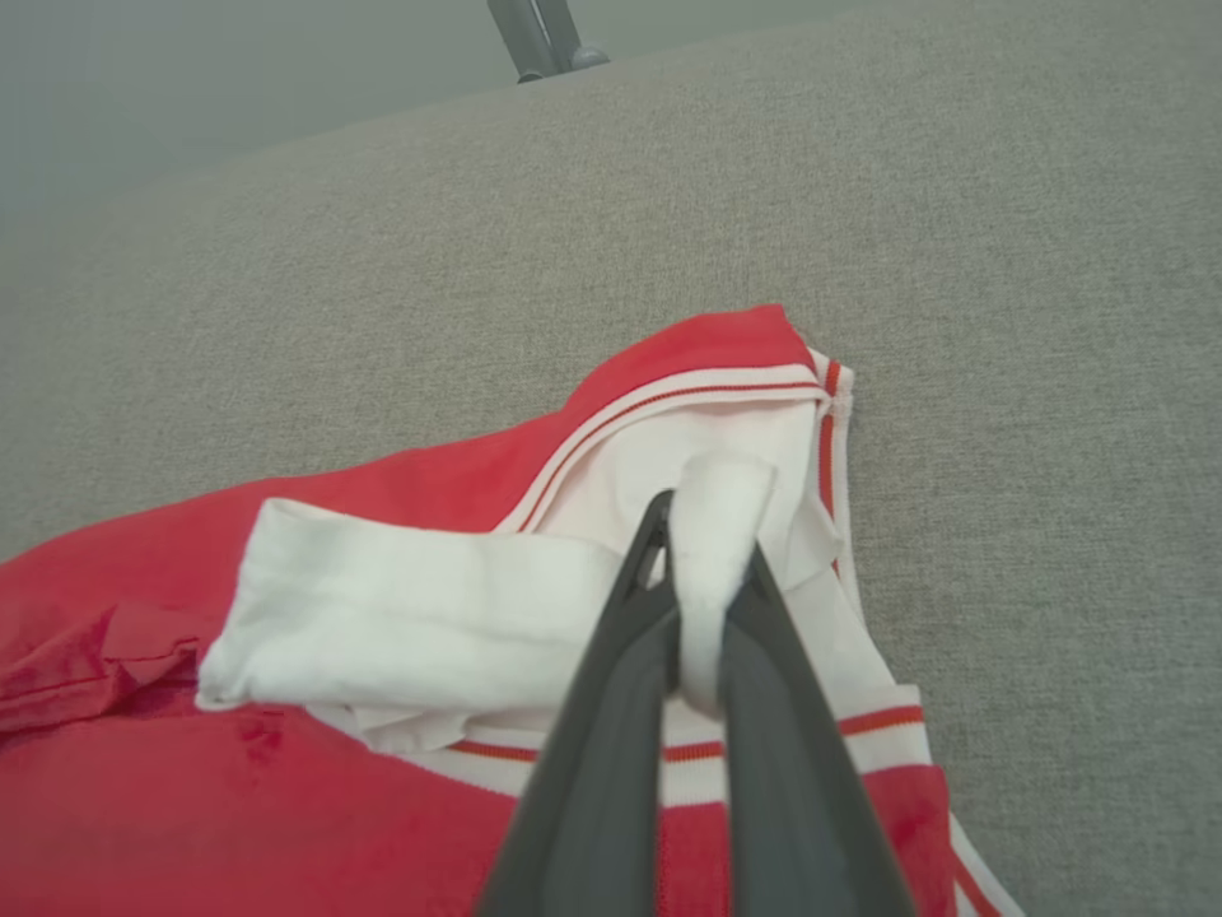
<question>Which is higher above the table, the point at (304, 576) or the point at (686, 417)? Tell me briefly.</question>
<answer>The point at (304, 576) is higher.</answer>
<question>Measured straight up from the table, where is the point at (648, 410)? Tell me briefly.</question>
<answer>It's 0.042 m up.</answer>
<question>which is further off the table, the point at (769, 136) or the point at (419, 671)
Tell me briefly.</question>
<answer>It's the point at (419, 671).</answer>
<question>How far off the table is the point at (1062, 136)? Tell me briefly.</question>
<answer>It's 0.000 m up.</answer>
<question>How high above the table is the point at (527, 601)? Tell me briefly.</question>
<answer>Its height is 0.052 m.</answer>
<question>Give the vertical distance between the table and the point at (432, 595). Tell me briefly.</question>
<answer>Its height is 0.056 m.</answer>
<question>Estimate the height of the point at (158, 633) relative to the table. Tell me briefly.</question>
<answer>Its height is 0.017 m.</answer>
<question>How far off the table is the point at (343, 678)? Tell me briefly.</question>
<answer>It's 0.055 m up.</answer>
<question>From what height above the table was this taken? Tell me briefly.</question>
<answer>The camera is at 0.162 m.</answer>
